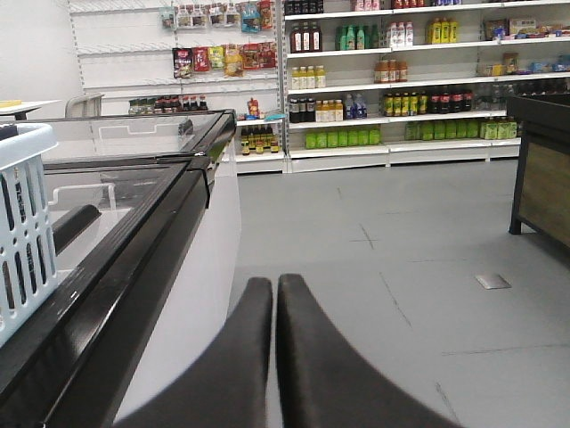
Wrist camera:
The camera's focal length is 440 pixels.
### Compared with the jaws, is the light-blue basket at x=21, y=227 on the left or the right?
left

### what is distance of the light-blue basket at x=21, y=227 to the camera
In m, please. Digits only.
0.350

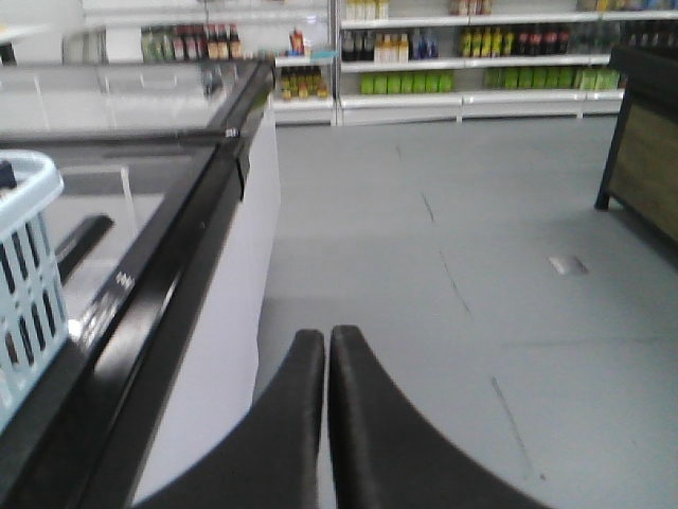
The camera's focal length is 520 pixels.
### Compared with the jaws, is the basket at x=27, y=265 on the left or the right?
left

### what is distance of the basket at x=27, y=265 to the camera
In m, please. Digits only.
0.355

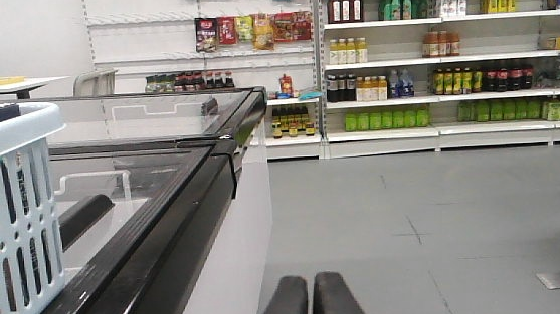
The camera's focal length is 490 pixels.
### Compared with the jaws, is the basket at x=25, y=216 on the left or the right?
left

### what is distance of the basket at x=25, y=216 to the camera
In m, please. Digits only.
0.352

